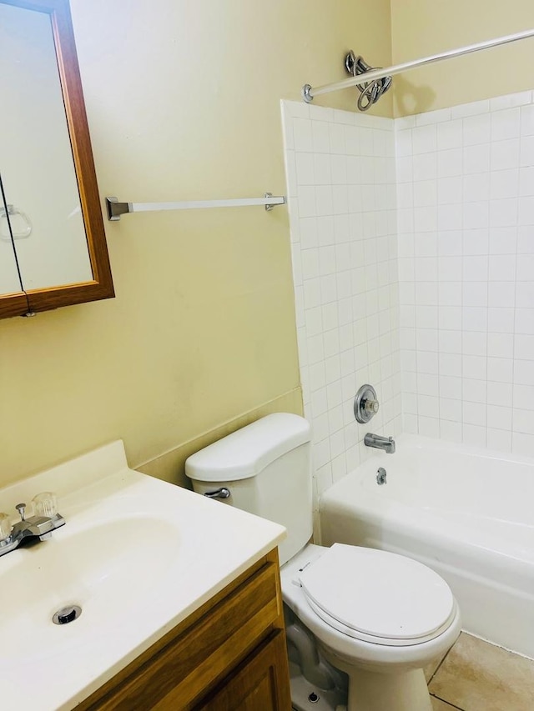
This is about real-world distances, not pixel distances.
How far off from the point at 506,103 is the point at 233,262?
137 cm

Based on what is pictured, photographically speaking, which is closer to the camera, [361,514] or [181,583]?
[181,583]

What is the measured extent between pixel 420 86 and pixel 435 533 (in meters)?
1.87

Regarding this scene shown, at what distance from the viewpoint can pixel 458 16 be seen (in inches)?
86.4

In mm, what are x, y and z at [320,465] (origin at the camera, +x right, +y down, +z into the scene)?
(213, 437, 2115)

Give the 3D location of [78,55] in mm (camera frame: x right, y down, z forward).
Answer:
(-428, -680, 1207)

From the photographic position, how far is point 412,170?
8.00 ft

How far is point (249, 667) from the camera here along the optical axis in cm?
107

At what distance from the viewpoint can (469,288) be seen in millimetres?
2402

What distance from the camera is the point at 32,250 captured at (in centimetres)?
113

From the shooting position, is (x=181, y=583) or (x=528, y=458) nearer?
(x=181, y=583)

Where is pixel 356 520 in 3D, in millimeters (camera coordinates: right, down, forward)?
(345, 635, 2049)

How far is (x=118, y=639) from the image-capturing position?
2.77ft

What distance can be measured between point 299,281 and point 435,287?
2.83 feet

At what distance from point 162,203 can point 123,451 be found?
649mm

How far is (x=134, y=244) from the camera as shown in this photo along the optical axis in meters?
1.38

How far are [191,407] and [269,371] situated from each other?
1.23ft

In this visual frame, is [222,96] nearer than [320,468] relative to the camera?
Yes

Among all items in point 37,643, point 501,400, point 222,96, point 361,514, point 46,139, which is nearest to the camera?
point 37,643

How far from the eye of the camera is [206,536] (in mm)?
1096

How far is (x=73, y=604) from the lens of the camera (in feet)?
3.53

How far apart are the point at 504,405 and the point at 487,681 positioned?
113 cm

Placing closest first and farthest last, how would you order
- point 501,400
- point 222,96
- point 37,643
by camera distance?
point 37,643
point 222,96
point 501,400
